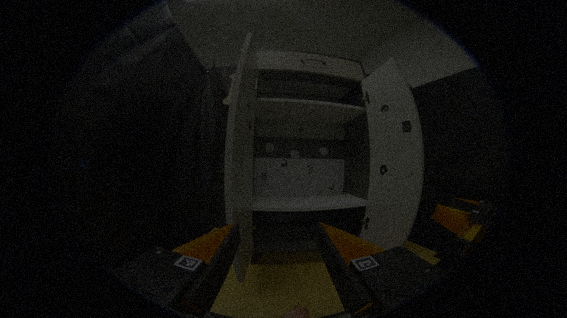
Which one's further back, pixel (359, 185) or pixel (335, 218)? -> Pixel (335, 218) is farther.
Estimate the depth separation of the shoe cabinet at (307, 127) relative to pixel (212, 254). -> 72.4 cm more distance.
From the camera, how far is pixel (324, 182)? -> It's roughly 82.2 cm from the lens.
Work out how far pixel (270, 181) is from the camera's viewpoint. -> 80.5 cm.
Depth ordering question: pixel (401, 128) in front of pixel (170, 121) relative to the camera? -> yes
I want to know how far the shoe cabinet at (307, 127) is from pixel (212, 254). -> Best guess: 79.3 cm.
